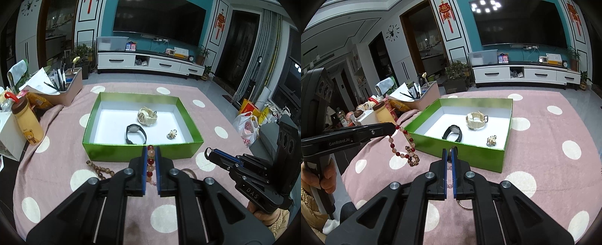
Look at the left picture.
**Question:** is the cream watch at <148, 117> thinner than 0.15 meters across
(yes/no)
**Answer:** yes

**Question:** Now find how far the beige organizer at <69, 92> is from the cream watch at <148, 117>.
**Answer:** about 0.317 meters

